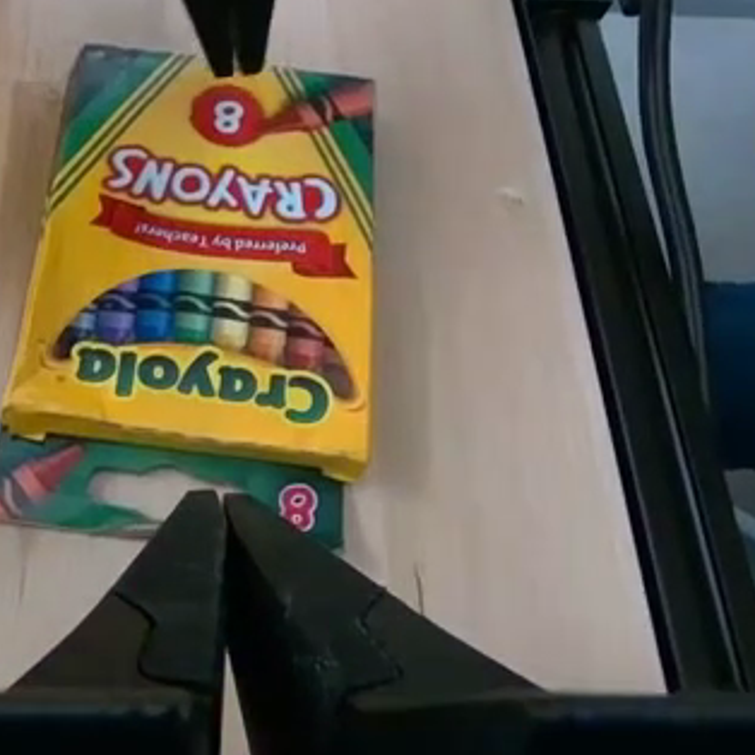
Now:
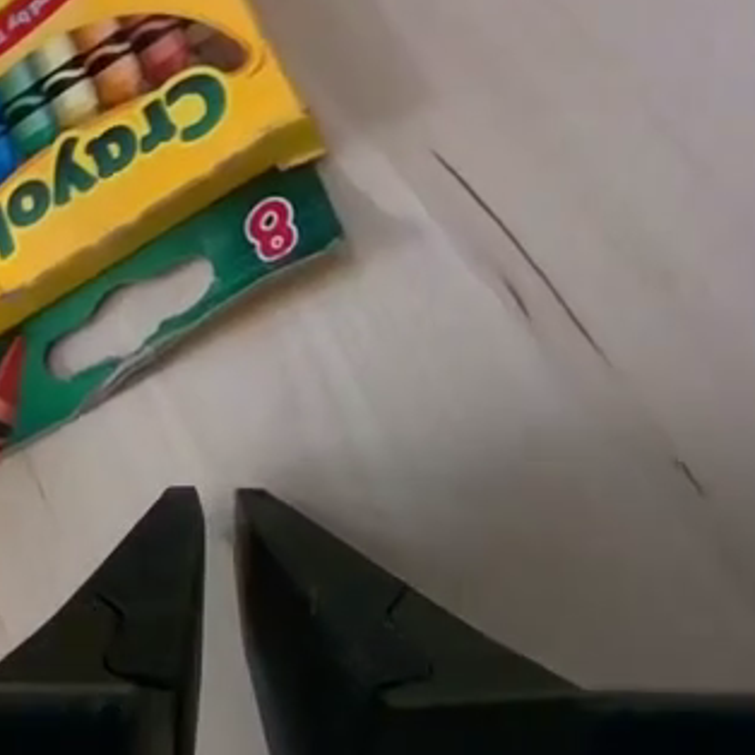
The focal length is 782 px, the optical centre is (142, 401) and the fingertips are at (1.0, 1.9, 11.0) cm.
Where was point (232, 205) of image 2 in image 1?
[281, 472]
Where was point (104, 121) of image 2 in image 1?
[242, 361]
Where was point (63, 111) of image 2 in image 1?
[219, 331]
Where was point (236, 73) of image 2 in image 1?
[341, 401]
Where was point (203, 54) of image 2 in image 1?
[328, 372]
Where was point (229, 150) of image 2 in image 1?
[311, 446]
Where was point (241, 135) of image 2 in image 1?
[323, 443]
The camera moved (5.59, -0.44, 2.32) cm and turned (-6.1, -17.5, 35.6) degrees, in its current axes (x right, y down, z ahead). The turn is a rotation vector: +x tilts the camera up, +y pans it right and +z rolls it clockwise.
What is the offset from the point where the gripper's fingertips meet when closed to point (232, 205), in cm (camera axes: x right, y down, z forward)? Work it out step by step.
Match in image 1: (281, 472)
Lens distortion: small
With the camera's turn undone = (281, 472) rotated by (6.1, 17.5, -35.6) degrees = (526, 214)
Disparity in x = 526 - 232 = 294 px
Pixels from centre = 526 - 142 = 384 px
Depth = (focal length * move right - pixels from centre * move ahead) / disparity = (782 * 5.59 - 384 * 2.32) / 294 = (4371.38 - 890.88) / 294 = 3480.5 / 294 = 11.8 cm
Right of the camera = (x - centre x) * depth / focal length = (232 - 142) * 11.8 / 782 = 1.4 cm
Down from the camera = (y - centre y) * depth / focal length = (205 - 401) * 11.8 / 782 = -3.0 cm
Offset = (right, down, depth) - fingertips = (1.4, -3.0, 11.8) - (1.0, 1.9, 11.0) = (0.4, -4.9, 0.8) cm
Between the fingers? no
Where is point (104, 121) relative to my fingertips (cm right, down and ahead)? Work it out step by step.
Match in image 1: (242, 361)
Lens distortion: small
With the camera's turn undone = (242, 361) rotated by (6.1, 17.5, -35.6) degrees = (415, 142)
Disparity in x = 415 - 104 = 311 px
Pixels from centre = 415 - 142 = 273 px
Depth = (focal length * move right - pixels from centre * move ahead) / disparity = (782 * 5.59 - 273 * 2.32) / 311 = (4371.38 - 633.36) / 311 = 3738.02 / 311 = 12.0 cm
Right of the camera = (x - centre x) * depth / focal length = (104 - 142) * 12.0 / 782 = -0.6 cm
Down from the camera = (y - centre y) * depth / focal length = (121 - 401) * 12.0 / 782 = -4.3 cm
Offset = (right, down, depth) - fingertips = (-0.6, -4.3, 12.0) - (1.0, 1.9, 11.0) = (-1.6, -6.2, 1.0) cm
Between the fingers? no
